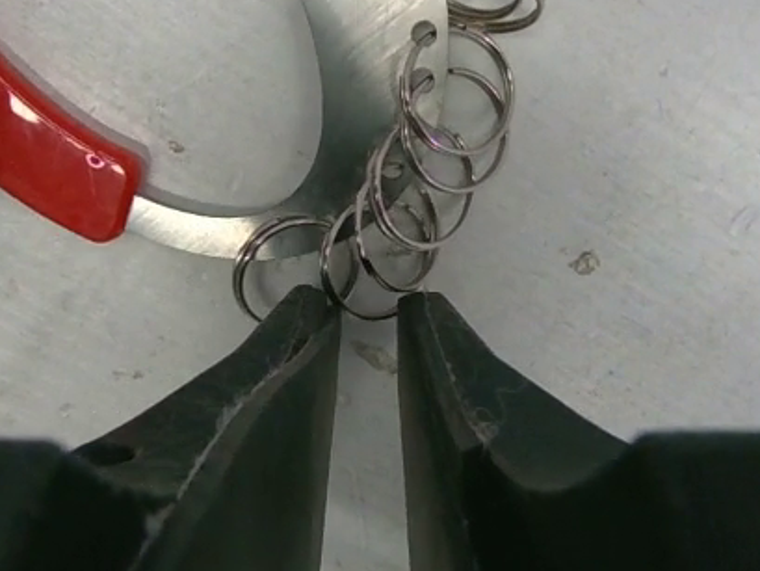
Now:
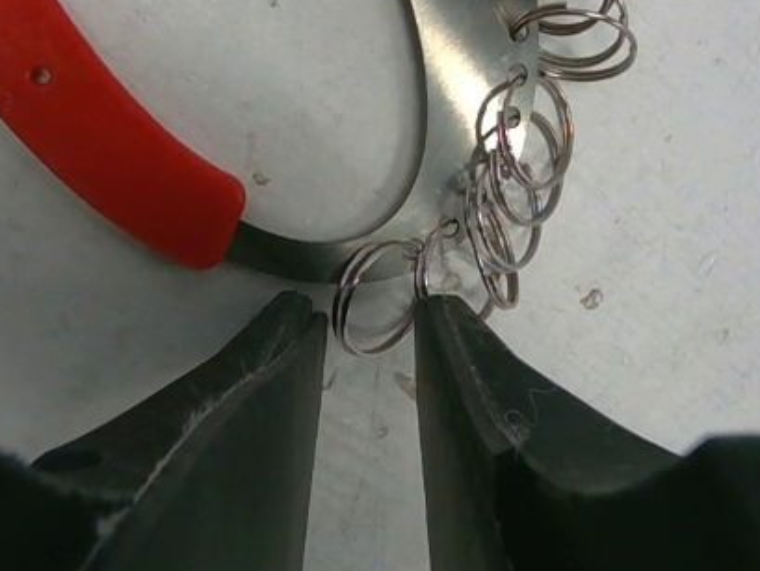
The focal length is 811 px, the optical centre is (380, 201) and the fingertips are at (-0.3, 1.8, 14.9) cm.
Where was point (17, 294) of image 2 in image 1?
out of view
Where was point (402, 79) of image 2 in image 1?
[304, 38]
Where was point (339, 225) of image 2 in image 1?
[266, 188]
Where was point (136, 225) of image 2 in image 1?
[43, 206]
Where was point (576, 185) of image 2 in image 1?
[542, 135]
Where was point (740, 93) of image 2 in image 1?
out of view
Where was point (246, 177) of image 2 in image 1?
[160, 146]
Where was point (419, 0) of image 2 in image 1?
out of view
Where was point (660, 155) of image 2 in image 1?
[654, 94]
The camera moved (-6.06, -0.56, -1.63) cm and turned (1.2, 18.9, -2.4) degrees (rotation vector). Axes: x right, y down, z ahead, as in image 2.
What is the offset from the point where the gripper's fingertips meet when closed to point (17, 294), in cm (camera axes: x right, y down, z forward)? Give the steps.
Match in image 1: out of view, so can't triangulate
Depth ≈ 13.2 cm
Right of the camera = (x − centre x) × depth ÷ focal length = (17 − 380) × 13.2 ÷ 811 = -5.9 cm
Down from the camera = (y − centre y) × depth ÷ focal length = (294 − 201) × 13.2 ÷ 811 = 1.5 cm
Offset = (right, down, depth) − fingertips = (-5.9, 1.5, 13.2) − (-0.3, 1.8, 14.9) = (-5.6, -0.3, -1.7) cm
If I closed now, would that point be between the fingertips? no
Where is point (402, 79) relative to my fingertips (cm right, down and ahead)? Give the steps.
Match in image 1: (304, 38)
Lens distortion: small
Corrected for the turn = (304, 38) rotated by (-1.2, -18.9, 2.4) degrees = (23, 33)
Disparity in x = 23 − 402 = -379 px
Pixels from centre = 23 − 380 = -357 px
Depth = (focal length × move right − pixels from centre × move ahead) ÷ disparity = (811 × (-6.06) − (-357) × (-1.63)) ÷ (-379) = (-4914.66 − 581.91) ÷ (-379) = -5496.57 ÷ (-379) = 14.5 cm
Right of the camera = (x − centre x) × depth ÷ focal length = (402 − 380) × 14.5 ÷ 811 = 0.4 cm
Down from the camera = (y − centre y) × depth ÷ focal length = (79 − 201) × 14.5 ÷ 811 = -2.2 cm
Offset = (right, down, depth) − fingertips = (0.4, -2.2, 14.5) − (-0.3, 1.8, 14.9) = (0.7, -4.0, -0.4) cm
If I closed now, would that point be between the fingertips? no
